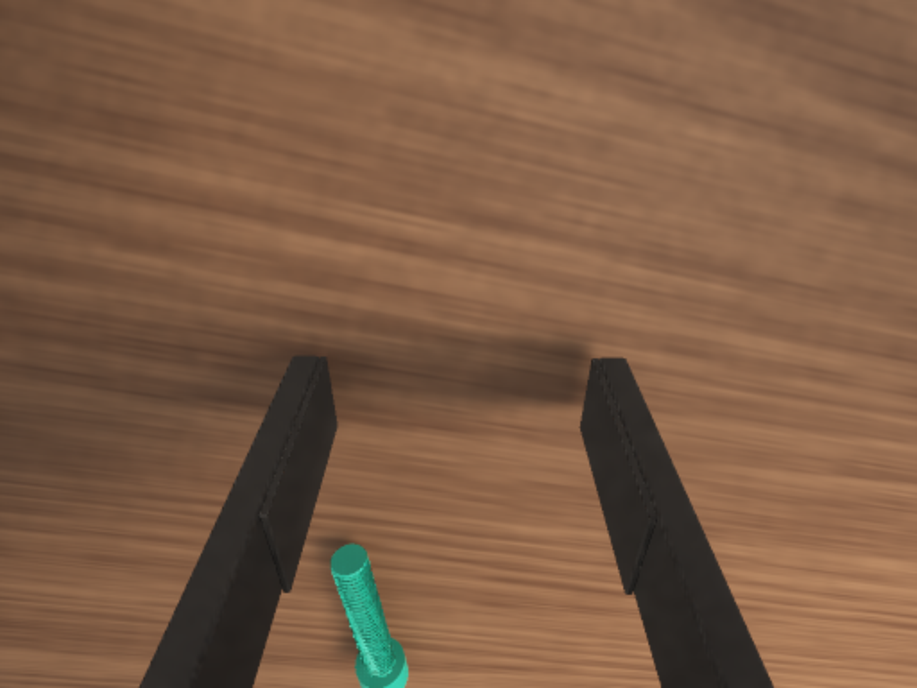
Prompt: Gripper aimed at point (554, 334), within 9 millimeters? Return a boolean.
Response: False

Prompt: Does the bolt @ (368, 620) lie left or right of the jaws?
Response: It's left for the bolt @ (368, 620).

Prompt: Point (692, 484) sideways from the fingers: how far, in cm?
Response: It's 6.0 centimeters right.

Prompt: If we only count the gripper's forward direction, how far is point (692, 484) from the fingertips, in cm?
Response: Something like 0.8 centimeters.

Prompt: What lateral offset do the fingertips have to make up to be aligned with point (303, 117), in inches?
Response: About 1.0 inches left.

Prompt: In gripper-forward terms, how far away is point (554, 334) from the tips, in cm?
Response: Something like 0.7 centimeters.

